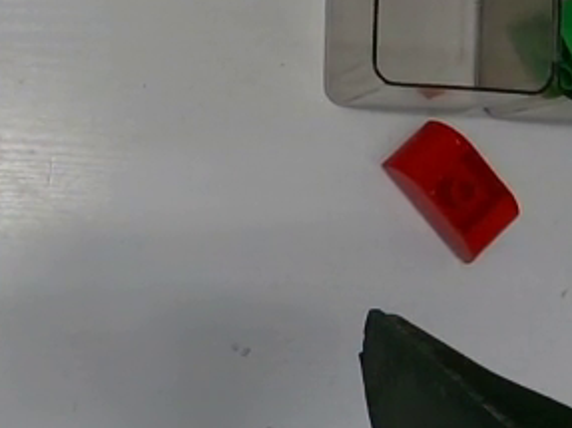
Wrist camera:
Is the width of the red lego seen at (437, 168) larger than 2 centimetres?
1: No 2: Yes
2
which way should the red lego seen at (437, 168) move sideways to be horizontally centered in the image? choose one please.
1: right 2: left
2
